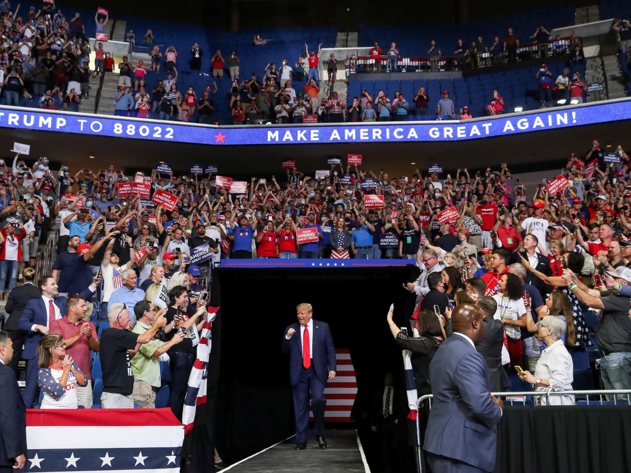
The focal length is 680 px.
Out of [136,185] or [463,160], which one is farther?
[463,160]

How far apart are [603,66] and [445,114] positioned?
604cm

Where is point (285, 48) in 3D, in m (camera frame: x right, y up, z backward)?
(-1.29, 8.11, -29.24)

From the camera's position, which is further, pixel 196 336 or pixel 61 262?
pixel 61 262

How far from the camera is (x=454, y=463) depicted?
13.7ft

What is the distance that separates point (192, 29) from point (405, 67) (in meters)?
10.3

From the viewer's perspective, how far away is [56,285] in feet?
27.3

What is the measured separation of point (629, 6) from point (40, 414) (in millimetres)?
27599

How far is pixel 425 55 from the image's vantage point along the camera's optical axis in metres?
27.8

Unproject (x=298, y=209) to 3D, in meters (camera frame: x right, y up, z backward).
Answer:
(-0.39, 0.64, -15.77)

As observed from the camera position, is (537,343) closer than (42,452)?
No

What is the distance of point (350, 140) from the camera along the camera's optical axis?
21.0 meters

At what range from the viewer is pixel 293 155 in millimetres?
23026

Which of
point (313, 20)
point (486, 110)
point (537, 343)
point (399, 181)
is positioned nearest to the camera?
point (537, 343)

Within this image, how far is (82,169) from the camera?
20.3m

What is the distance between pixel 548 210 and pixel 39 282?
32.3 feet

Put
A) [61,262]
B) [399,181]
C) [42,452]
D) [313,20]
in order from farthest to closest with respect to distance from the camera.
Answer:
[313,20] > [399,181] > [61,262] > [42,452]

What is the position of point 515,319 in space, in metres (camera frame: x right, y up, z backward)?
(2.19, -0.91, -7.41)

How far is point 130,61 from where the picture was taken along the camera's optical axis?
26.4 meters

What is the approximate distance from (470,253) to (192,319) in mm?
5637

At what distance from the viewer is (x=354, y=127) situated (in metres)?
21.1

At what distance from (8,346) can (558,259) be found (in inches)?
304

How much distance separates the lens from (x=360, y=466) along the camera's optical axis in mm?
7378
